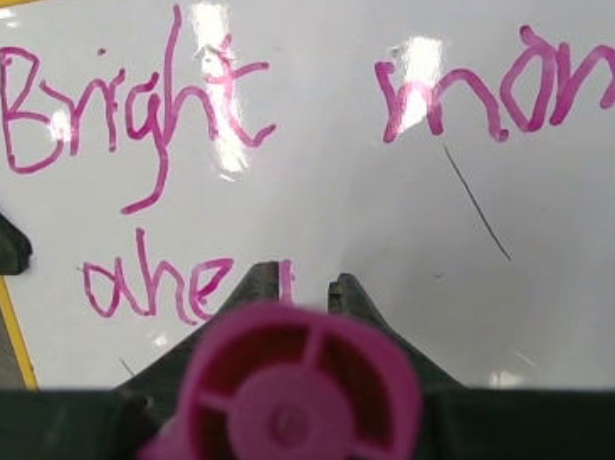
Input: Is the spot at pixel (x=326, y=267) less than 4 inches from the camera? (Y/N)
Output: N.
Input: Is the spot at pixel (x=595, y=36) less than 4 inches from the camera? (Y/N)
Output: N.
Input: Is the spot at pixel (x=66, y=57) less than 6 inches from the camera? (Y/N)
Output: N.
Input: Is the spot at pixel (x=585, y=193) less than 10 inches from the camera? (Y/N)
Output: Y.
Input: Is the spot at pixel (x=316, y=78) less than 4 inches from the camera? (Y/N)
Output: N.
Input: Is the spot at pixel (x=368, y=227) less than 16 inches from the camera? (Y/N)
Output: Y.
